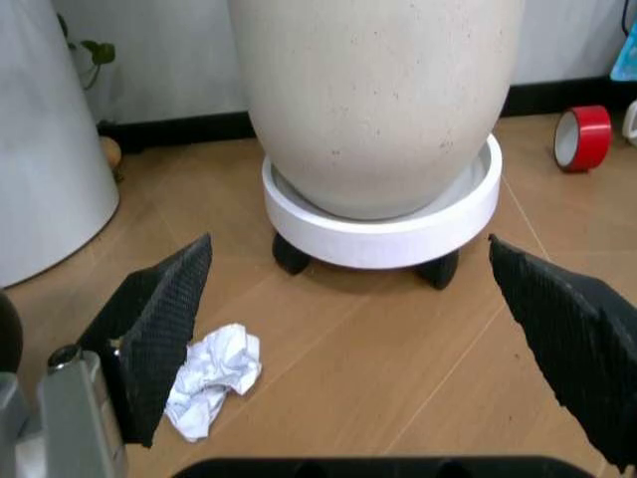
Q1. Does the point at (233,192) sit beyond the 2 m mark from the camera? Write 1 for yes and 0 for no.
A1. 0

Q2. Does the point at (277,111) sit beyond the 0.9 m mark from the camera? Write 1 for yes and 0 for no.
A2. 0

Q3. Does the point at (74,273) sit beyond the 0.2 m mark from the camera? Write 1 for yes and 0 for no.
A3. 1

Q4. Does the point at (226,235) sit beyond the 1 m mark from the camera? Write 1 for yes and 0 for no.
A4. 0

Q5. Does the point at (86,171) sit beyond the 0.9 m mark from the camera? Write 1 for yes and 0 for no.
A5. 0

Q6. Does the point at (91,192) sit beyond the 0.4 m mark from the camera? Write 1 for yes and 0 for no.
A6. 1

